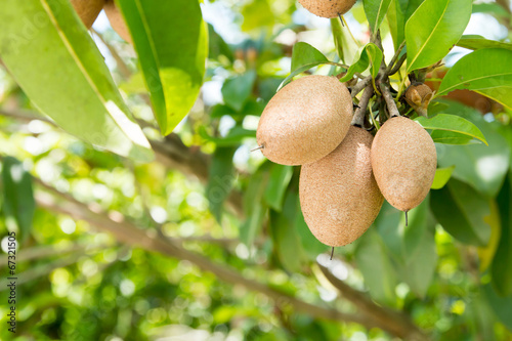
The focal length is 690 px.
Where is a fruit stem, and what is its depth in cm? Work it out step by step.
Location: (363, 107)
Opposite edges: (355, 126), (371, 83)
Apparent size = sqrt((371 - 355)^2 + (126 - 83)^2) = 46 px
Physical size ≈ 3.0 cm
Depth = focal length * physical size / apparent size = 690 * 3.0 / 46 = 45.0 cm
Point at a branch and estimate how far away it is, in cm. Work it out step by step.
Location: (182, 254)
Opposite edges: (35, 196), (370, 328)
Apparent size = sqrt((370 - 35)^2 + (328 - 196)^2) = 360 px
Physical size ≈ 46.9 cm
Depth = focal length * physical size / apparent size = 690 * 46.9 / 360 = 89.9 cm
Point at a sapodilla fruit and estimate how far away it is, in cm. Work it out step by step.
Location: (341, 192)
Opposite edges: (329, 245), (356, 127)
Apparent size = sqrt((356 - 329)^2 + (245 - 127)^2) = 121 px
Physical size ≈ 7.7 cm
Depth = focal length * physical size / apparent size = 690 * 7.7 / 121 = 43.9 cm
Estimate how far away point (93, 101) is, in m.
0.419
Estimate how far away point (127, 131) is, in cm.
41.9
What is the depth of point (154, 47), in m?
0.428
